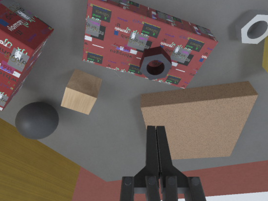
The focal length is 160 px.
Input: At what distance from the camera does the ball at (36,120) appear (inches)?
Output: 10.4 inches.
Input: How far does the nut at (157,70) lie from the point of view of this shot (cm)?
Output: The camera is 19.4 centimetres from the nut at (157,70).
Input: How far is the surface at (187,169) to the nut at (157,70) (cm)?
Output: Close to 43.0 centimetres.
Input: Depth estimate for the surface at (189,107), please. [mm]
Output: Approximately 254 millimetres.
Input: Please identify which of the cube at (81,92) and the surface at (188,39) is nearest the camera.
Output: It's the surface at (188,39).
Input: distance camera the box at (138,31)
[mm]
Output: Estimated at 170 millimetres.
